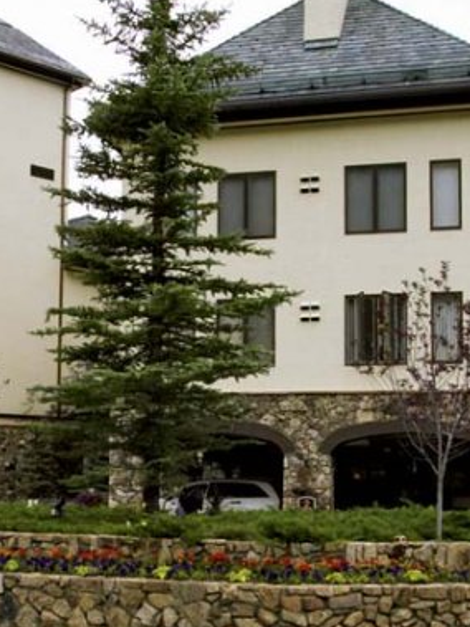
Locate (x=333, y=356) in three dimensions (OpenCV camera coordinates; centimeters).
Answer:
(217, 96, 2487)

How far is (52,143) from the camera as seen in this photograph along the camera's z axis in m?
31.6

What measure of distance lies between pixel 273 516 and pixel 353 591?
273 cm

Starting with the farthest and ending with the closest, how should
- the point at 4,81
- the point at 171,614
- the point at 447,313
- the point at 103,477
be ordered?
the point at 4,81, the point at 447,313, the point at 103,477, the point at 171,614

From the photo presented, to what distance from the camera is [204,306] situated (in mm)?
16125

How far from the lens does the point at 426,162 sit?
24.8 metres

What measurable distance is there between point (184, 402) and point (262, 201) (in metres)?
10.4

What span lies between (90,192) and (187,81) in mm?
2267

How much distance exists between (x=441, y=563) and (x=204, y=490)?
10.1 meters

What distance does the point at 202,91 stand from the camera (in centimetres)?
1676

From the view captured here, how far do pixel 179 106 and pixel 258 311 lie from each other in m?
3.21

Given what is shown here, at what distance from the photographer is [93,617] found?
12186 mm

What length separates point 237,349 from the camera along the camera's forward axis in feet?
54.4

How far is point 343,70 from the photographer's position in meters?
26.1

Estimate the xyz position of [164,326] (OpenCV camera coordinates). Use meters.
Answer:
(-1.03, 0.20, 16.35)

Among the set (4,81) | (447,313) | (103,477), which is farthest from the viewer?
(4,81)

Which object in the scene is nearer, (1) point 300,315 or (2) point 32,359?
(1) point 300,315

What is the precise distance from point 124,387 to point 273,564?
422cm

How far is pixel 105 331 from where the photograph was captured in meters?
16.2

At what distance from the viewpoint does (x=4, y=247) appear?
30.1m

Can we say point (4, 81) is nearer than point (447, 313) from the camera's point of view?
No

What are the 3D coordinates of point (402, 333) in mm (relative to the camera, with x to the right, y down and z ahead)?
(3534, 433, 23876)

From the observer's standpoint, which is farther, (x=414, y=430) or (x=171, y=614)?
(x=414, y=430)
